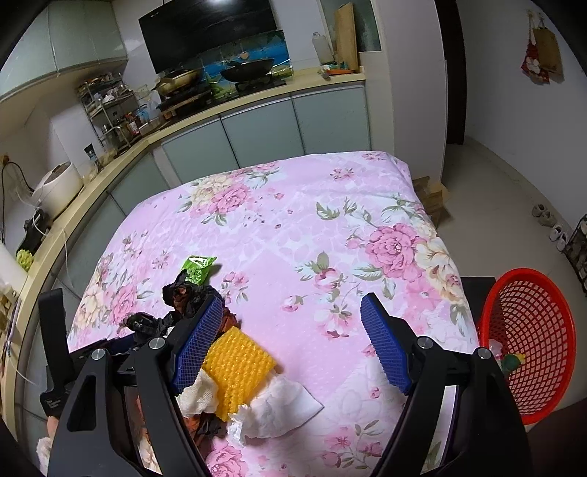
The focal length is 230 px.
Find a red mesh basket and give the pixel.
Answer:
[528, 341]

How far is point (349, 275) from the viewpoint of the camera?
24.1 centimetres

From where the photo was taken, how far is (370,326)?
10.2 cm

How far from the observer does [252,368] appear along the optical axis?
6.58 inches

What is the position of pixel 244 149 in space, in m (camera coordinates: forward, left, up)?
(1.100, 0.249, 0.479)

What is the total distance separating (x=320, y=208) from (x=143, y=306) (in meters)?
0.31

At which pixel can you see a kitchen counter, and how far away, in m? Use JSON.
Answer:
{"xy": [220, 110], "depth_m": 0.940}

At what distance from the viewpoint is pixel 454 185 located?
50.31 inches

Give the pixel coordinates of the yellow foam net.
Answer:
[239,371]

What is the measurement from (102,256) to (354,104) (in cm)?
120.9

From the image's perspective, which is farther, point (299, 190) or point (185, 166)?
point (185, 166)

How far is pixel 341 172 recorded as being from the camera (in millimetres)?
387

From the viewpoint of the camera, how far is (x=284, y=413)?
145 mm

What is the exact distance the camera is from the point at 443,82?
2.091 feet

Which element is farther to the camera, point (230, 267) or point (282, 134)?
point (282, 134)

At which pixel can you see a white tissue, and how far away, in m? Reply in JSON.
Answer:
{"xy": [279, 407], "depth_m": 0.149}

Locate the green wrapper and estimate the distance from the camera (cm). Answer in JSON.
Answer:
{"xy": [198, 270], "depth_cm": 27.8}

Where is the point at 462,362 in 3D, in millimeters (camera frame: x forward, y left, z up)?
(62, -70, -50)

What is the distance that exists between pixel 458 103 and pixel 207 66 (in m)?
2.19

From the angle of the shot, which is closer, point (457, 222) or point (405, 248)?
point (405, 248)

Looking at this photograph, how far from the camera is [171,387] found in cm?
5.6

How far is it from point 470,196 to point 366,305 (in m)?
1.63
